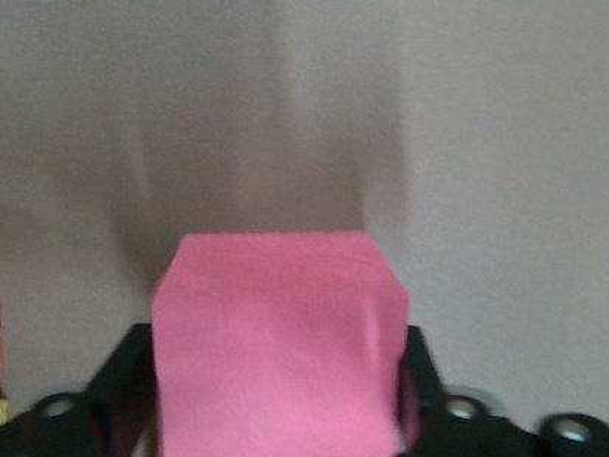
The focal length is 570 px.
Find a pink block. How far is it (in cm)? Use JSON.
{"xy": [279, 329], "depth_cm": 13.4}
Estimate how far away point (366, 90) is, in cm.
18.1
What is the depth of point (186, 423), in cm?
13.8
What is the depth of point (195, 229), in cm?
18.2
